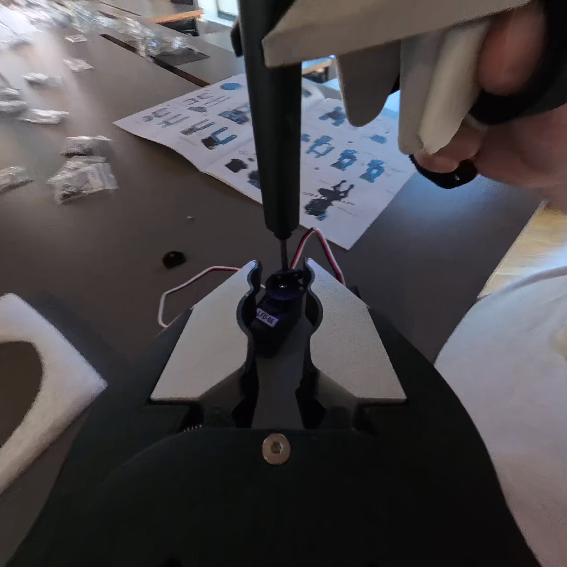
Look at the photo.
[request] Tell me the distance from the viewpoint to the spot at [308, 237]. [centimetres] Answer in a sentence.
[reply] The camera is separated from the spot at [308, 237] by 21.3 centimetres.
[request] Distance of the spot at [54, 458] from the lens in centimetres? Answer in a sentence.
[reply] From where the picture was taken, the spot at [54, 458] is about 13.6 centimetres away.
[request] Find the difference in distance from the camera, the spot at [28, 116] versus the spot at [167, 212]. [centimetres] Answer in a sentence.
[reply] From the viewpoint, the spot at [28, 116] is farther than the spot at [167, 212] by approximately 12.0 centimetres.
